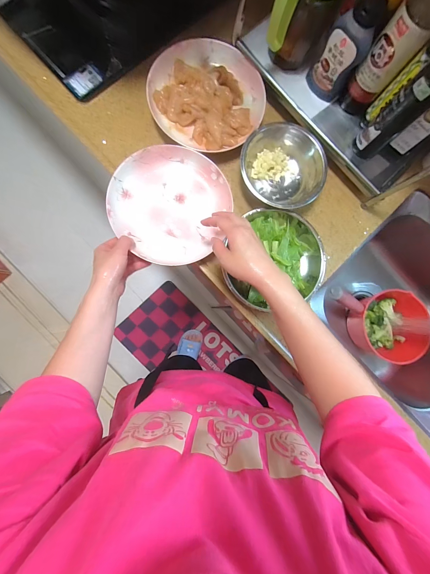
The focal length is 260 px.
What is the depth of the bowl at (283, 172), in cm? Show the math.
Edges: (282, 122), (282, 210)
Physical span ≈ 16.1 cm
Apparent span = 210 − 122 = 88 px
Distance = focal length × physical span ÷ apparent span = 260 × 16.1 ÷ 88 = 47.6 cm
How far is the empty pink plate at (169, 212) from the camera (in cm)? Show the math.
Edges: (105, 205), (233, 205)
Physical span ≈ 22.4 cm
Apparent span = 233 − 105 = 128 px
Distance = focal length × physical span ÷ apparent span = 260 × 22.4 ÷ 128 = 45.5 cm
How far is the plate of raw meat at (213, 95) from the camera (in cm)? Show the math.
Edges: (146, 97), (266, 97)
Physical span ≈ 22.1 cm
Apparent span = 266 − 146 = 120 px
Distance = focal length × physical span ÷ apparent span = 260 × 22.1 ÷ 120 = 47.9 cm
